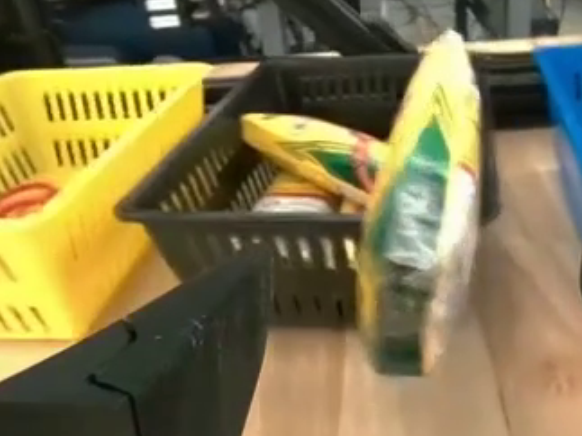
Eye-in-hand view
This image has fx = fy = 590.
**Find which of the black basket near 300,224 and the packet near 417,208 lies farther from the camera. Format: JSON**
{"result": "black basket"}

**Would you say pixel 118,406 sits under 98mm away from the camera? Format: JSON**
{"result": true}

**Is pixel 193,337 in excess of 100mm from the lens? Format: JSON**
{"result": false}

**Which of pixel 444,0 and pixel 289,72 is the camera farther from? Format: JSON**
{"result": "pixel 444,0"}

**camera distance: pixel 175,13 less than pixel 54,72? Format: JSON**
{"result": false}

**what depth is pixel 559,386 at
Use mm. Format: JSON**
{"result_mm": 163}

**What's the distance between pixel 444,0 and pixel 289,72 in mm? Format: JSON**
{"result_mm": 2521}

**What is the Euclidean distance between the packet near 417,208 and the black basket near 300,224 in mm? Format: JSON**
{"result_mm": 57}

